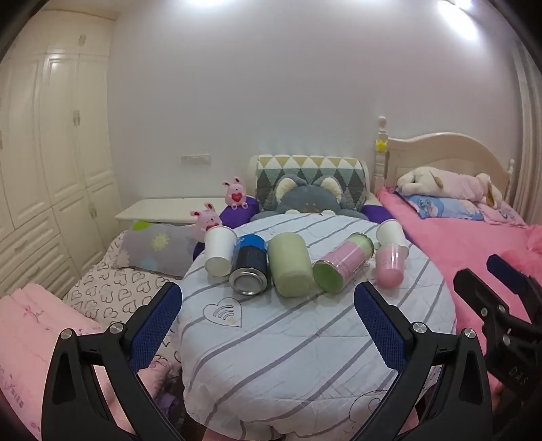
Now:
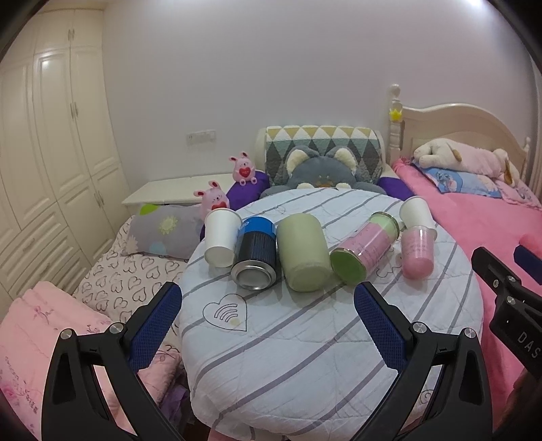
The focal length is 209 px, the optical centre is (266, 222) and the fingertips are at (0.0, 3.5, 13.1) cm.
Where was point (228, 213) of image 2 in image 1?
[226, 230]
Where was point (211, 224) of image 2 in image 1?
[210, 238]
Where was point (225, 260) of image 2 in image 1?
[222, 270]
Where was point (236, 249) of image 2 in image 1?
[233, 261]
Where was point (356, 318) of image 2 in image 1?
[335, 319]
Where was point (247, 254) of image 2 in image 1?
[243, 264]
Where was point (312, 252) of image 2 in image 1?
[299, 263]
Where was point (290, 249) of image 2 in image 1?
[280, 261]
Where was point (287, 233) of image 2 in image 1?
[277, 248]
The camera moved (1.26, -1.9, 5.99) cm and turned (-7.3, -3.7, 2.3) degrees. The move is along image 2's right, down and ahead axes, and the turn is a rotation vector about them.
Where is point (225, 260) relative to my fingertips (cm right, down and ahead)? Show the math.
Match in image 1: (222, 270)
Lens distortion: small
Corrected for the turn = (222, 270) rotated by (7.3, 3.7, -2.3) degrees = (238, 244)
Shift in y = 244 - 260 = -16 px
Pixels from centre = 244 - 222 = 22 px
Depth = (focal length * move down - pixels from centre * move ahead) / shift = (209 * (-1.9) - 22 * 5.99) / (-16) = (-397.1 - 131.78) / (-16) = -528.88 / (-16) = 33.1 cm
Right of the camera: about -6.8 cm
Down from the camera: about 6.1 cm
From the fingertips = (right, down, depth) - fingertips = (-6.8, 6.1, 33.1) - (0.0, 3.5, 13.1) = (-6.8, 2.6, 20.0) cm
Would closing now pinch that exact spot? no
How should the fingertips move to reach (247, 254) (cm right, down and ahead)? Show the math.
Match in image 1: (243, 264)
Lens distortion: small
Corrected for the turn = (243, 264) rotated by (7.3, 3.7, -2.3) degrees = (258, 237)
Shift in y = 237 - 254 = -17 px
Pixels from centre = 237 - 222 = 15 px
Depth = (focal length * move down - pixels from centre * move ahead) / shift = (209 * (-1.9) - 15 * 5.99) / (-17) = (-397.1 - 89.85) / (-17) = -486.95 / (-17) = 28.6 cm
Right of the camera = (x - centre x) * depth / focal length = (247 - 266) * 28.6 / 209 = -2.6 cm
Down from the camera = (y - centre y) * depth / focal length = (254 - 222) * 28.6 / 209 = 4.4 cm
From the fingertips = (right, down, depth) - fingertips = (-2.6, 4.4, 28.6) - (0.0, 3.5, 13.1) = (-2.6, 0.9, 15.5) cm
Would closing now pinch that exact spot? no
